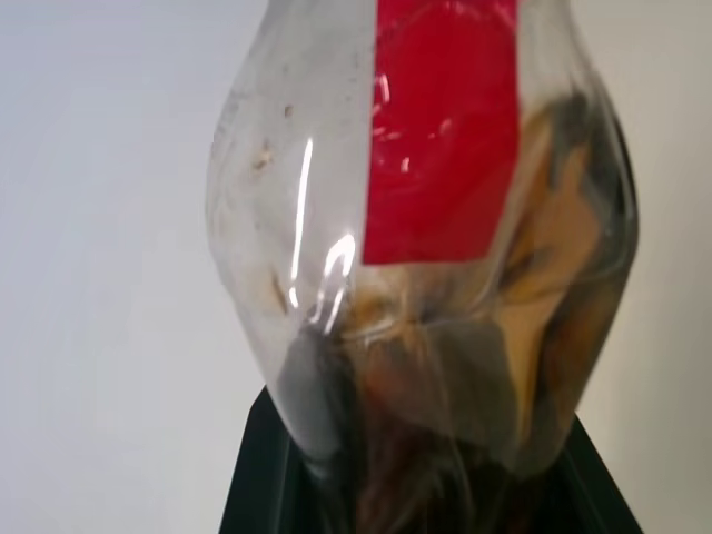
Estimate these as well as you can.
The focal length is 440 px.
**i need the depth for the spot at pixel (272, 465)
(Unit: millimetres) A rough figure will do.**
About 62 millimetres.

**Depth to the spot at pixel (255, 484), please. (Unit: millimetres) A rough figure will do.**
About 61 millimetres.

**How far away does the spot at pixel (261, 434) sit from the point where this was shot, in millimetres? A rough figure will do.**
About 66 millimetres.

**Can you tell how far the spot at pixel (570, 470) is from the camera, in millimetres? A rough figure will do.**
About 66 millimetres.

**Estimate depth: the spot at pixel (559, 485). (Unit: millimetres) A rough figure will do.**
About 66 millimetres.

